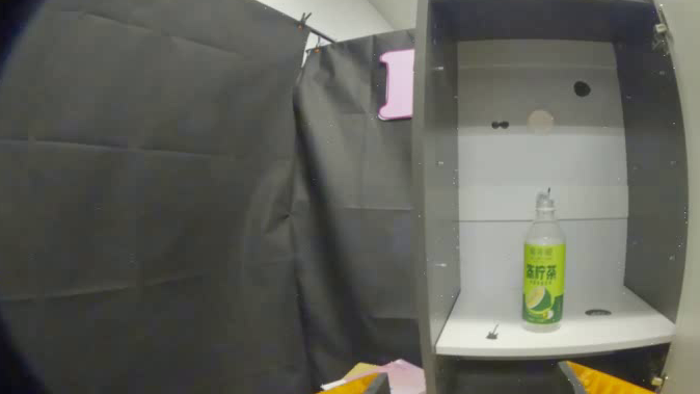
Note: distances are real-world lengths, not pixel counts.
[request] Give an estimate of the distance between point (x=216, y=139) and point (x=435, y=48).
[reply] I get 86.5 cm.
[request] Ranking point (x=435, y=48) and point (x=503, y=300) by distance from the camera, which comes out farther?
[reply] Point (x=503, y=300) is further away.
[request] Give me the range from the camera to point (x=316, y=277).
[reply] It's 126.6 cm away.
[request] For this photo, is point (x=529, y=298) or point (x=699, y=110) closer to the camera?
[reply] Point (x=699, y=110) is nearer.
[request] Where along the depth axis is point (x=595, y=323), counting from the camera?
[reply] Maybe 41.2 cm.
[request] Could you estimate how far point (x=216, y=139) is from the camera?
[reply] Estimated at 109.7 cm.
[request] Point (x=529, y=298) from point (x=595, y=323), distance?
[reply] About 14.4 cm apart.
